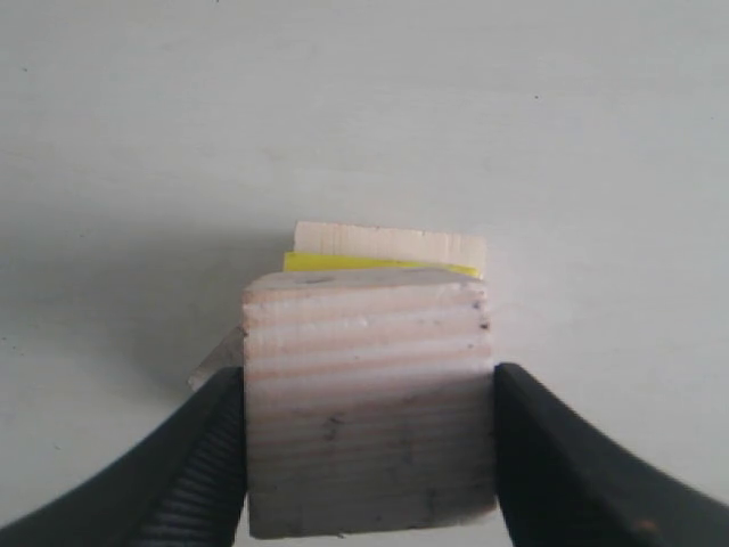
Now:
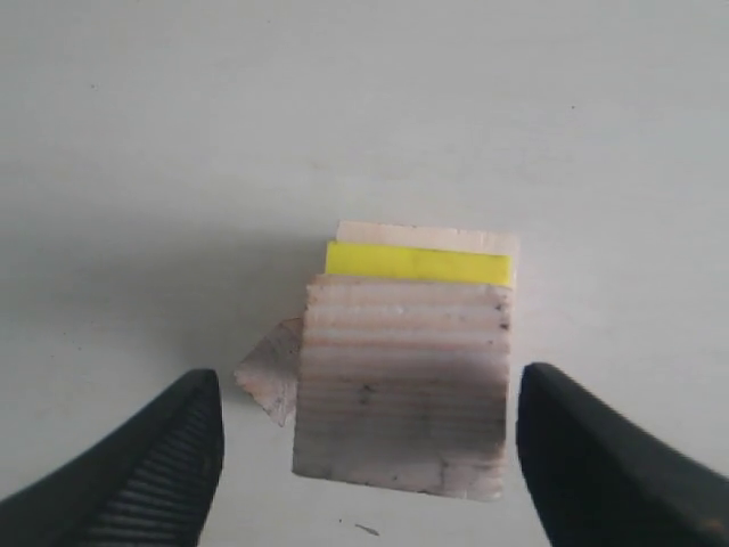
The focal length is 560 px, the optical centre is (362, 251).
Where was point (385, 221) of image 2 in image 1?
[346, 216]
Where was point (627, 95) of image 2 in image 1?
[591, 87]
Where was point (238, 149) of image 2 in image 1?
[189, 139]
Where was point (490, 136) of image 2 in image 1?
[454, 128]
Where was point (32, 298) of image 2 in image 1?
out of view
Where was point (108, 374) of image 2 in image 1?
[52, 379]
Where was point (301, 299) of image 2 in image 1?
hidden
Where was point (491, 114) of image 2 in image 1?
[455, 105]
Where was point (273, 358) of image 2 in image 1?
[230, 363]
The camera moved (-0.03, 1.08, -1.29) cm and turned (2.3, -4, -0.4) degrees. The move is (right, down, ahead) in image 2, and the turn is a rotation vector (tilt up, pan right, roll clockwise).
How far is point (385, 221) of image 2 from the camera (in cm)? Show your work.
In image 1: (346, 216)
Lens distortion: small
Without the rotation = (346, 216) rotated by (-2.3, 4, 0.4) degrees = (385, 239)
Disparity in y = 239 - 221 = 18 px
Pixels from centre = 239 - 251 = -12 px
Depth = (focal length × move down - pixels from centre × move ahead) / disparity = (560 × 1.08 - (-12) × (-1.29)) / 18 = (604.8 - 15.48) / 18 = 589.32 / 18 = 32.7 cm
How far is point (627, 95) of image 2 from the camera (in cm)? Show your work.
In image 1: (591, 87)
Lens distortion: small
Without the rotation = (591, 87) rotated by (-2.3, 4, 0.4) degrees = (636, 108)
Disparity in y = 108 - 95 = 13 px
Pixels from centre = 108 - 251 = -143 px
Depth = (focal length × move down - pixels from centre × move ahead) / disparity = (560 × 1.08 - (-143) × (-1.29)) / 13 = (604.8 - 184.47) / 13 = 420.33 / 13 = 32.3 cm
